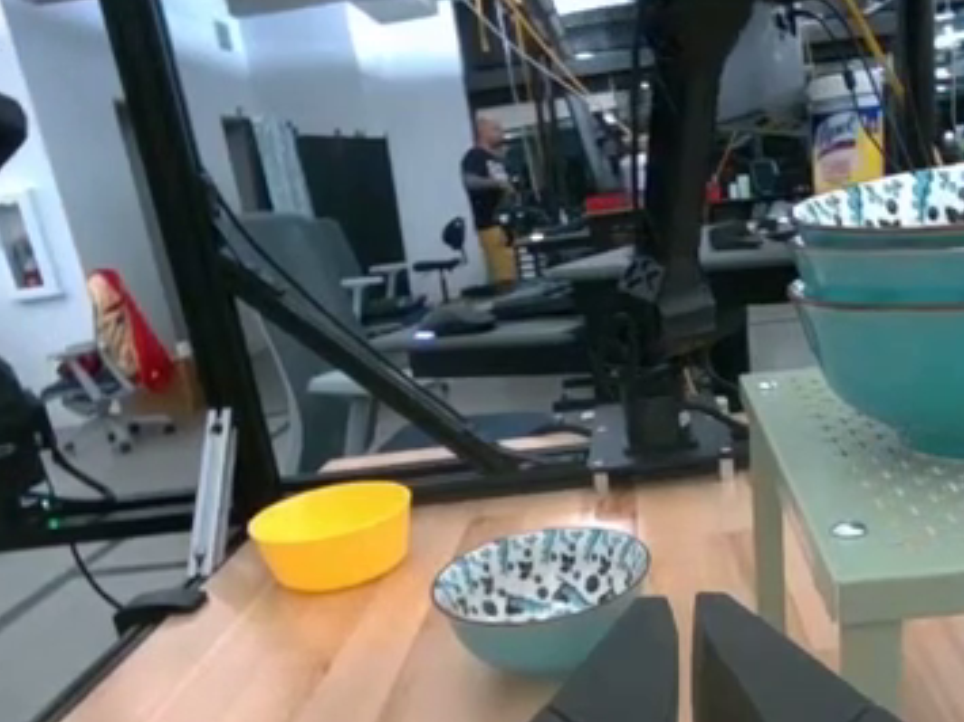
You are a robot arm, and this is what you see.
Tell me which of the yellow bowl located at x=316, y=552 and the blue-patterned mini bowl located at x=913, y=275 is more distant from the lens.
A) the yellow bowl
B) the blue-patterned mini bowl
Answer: A) the yellow bowl
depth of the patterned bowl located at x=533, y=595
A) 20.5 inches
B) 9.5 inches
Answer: A) 20.5 inches
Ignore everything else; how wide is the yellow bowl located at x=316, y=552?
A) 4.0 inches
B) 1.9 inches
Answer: A) 4.0 inches
